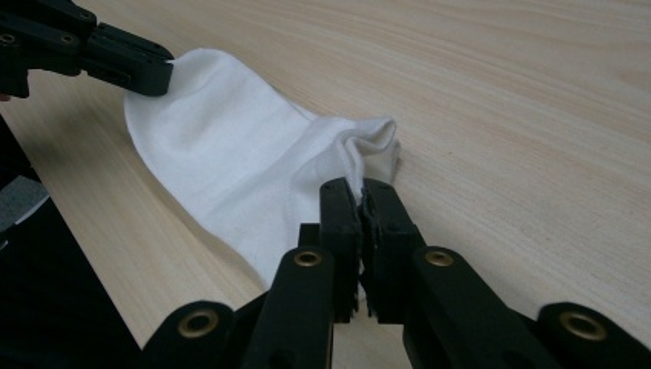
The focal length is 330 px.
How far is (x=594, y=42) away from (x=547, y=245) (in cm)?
11.6

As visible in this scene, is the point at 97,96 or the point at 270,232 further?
the point at 97,96

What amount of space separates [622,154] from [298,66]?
17.5 centimetres

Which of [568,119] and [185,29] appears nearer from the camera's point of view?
[568,119]

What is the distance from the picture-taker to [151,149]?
19.1 cm

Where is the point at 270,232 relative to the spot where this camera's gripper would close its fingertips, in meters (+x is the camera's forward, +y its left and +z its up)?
(0.033, 0.032, -0.015)

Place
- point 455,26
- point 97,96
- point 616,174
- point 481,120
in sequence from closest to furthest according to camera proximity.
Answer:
point 616,174 → point 481,120 → point 455,26 → point 97,96

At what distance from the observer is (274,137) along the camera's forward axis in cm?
18.2

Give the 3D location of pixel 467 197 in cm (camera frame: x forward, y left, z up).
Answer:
(14.9, -6.4, -0.6)

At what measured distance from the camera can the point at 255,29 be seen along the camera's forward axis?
25.0cm

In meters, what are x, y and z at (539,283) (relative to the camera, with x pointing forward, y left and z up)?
(0.126, -0.081, -0.038)

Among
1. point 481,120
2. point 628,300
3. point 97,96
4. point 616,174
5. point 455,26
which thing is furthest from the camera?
point 97,96

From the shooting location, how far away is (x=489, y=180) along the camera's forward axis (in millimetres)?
150

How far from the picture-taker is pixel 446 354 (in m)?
0.055

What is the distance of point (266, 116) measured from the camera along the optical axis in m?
0.190

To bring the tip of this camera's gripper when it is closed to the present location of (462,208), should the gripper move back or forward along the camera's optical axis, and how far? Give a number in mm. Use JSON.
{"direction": "forward", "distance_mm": 34}

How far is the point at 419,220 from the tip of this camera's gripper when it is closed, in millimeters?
51

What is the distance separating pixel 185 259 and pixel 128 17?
0.870 ft

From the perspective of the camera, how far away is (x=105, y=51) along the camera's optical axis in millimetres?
170

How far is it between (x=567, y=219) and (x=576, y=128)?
46 mm

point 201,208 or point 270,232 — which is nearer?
point 270,232

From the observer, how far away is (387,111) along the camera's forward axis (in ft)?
0.599

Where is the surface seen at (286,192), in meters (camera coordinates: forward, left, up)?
(0.149, 0.017, -0.004)

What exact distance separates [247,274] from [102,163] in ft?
0.464

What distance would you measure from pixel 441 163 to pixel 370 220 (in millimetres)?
89

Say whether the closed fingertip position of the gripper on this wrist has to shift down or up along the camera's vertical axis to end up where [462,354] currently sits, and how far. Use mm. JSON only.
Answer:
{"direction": "down", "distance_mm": 19}

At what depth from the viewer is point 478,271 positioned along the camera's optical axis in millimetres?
133
